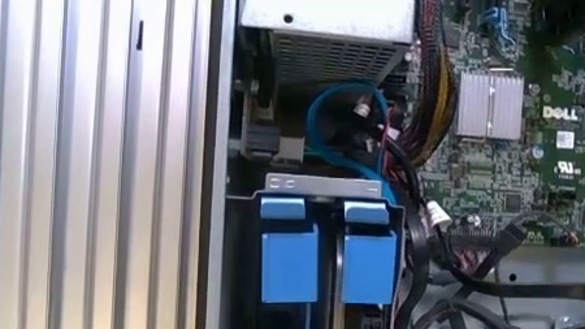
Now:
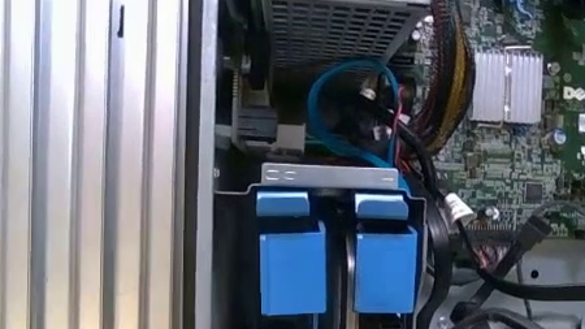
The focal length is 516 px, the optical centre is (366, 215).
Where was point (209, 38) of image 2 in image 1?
[226, 71]
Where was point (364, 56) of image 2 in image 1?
[358, 79]
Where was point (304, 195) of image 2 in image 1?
[301, 201]
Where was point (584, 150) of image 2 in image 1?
[560, 164]
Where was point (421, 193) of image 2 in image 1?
[404, 201]
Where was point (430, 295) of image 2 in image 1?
[410, 292]
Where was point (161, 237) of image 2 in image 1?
[171, 233]
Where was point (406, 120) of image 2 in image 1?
[395, 134]
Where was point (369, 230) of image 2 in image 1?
[356, 233]
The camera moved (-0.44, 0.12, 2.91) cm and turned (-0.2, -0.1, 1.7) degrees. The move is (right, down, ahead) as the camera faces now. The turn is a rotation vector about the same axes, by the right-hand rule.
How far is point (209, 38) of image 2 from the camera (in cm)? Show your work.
Same point in image 1: (226, 71)
Lens distortion: small
Corrected for the turn = (226, 71) rotated by (0.2, 0.1, -1.7) degrees = (223, 73)
Shift in y = 73 - 38 = 35 px
Pixels from centre = 73 - 215 = -142 px
Depth = (focal length * move down - pixels from centre * move ahead) / shift = (516 * 0.12 - (-142) * 2.91) / 35 = (61.92 - (-413.22)) / 35 = 475.14 / 35 = 13.6 cm
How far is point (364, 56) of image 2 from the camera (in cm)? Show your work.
Same point in image 1: (358, 79)
Lens distortion: small
Corrected for the turn = (358, 79) rotated by (0.2, 0.1, -1.7) degrees = (355, 77)
Shift in y = 77 - 56 = 21 px
Pixels from centre = 77 - 215 = -138 px
Depth = (focal length * move down - pixels from centre * move ahead) / shift = (516 * 0.12 - (-138) * 2.91) / 21 = (61.92 - (-401.58)) / 21 = 463.5 / 21 = 22.1 cm
